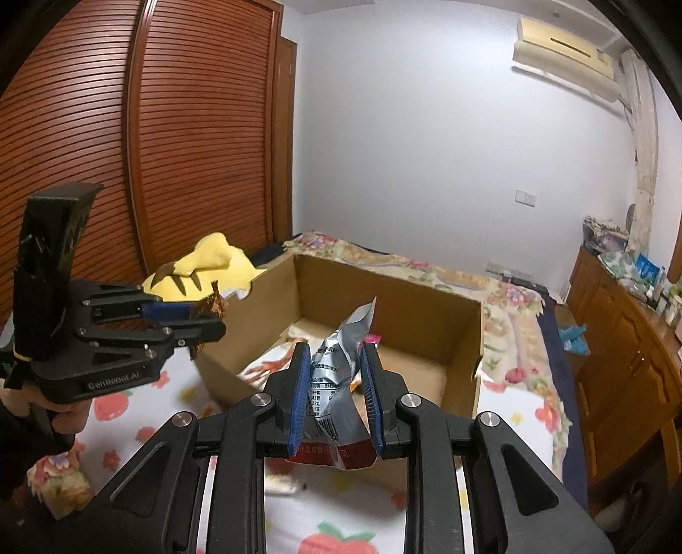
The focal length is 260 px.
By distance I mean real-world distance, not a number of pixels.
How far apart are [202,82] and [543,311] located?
5.958 ft

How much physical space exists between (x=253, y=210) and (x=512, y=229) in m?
1.80

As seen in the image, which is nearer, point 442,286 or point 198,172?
point 198,172

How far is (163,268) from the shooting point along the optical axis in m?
0.65

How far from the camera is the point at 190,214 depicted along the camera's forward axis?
34.99 inches

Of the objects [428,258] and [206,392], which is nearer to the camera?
[206,392]

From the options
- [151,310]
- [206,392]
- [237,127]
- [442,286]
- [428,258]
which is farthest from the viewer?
[428,258]

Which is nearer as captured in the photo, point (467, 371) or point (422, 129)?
point (467, 371)

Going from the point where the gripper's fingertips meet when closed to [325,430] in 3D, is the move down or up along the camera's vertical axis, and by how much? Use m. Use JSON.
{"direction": "down", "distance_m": 0.025}

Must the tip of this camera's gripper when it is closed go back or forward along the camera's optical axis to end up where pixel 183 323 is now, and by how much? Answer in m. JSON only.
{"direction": "forward", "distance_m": 0.029}

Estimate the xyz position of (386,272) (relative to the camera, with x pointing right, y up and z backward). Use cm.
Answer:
(25.8, 5.1, -127.3)

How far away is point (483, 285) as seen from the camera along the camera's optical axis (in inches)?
46.19

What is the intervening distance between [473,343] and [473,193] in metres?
1.79

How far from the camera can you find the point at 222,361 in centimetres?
32.5

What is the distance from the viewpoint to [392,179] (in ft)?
6.24

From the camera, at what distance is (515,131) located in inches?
50.92

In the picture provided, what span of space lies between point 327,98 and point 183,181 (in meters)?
1.59

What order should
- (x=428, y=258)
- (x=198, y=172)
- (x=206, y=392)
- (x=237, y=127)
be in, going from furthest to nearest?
(x=428, y=258), (x=237, y=127), (x=198, y=172), (x=206, y=392)

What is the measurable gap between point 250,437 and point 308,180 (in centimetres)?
236.8

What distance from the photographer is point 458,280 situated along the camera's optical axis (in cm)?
121.1

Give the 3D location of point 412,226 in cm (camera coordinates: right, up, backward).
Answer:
(62.9, 45.5, -200.6)

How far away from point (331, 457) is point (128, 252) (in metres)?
0.96

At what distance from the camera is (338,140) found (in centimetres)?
193.6

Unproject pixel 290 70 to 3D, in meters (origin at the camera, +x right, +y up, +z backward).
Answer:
(-0.363, 1.753, -1.625)

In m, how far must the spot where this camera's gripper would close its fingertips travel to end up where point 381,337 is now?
0.30

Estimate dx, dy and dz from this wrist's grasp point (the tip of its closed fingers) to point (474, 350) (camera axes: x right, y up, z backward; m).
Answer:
(0.161, -0.042, -0.137)

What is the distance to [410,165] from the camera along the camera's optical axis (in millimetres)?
1789
